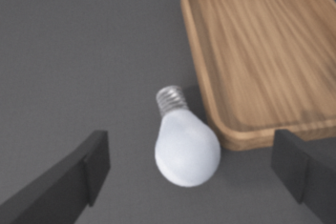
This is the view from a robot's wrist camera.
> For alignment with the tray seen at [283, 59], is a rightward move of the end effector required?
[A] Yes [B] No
A
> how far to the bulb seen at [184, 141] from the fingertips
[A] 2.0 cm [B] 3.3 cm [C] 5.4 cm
B
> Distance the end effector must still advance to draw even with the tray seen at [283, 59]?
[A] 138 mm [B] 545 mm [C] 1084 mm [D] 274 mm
A
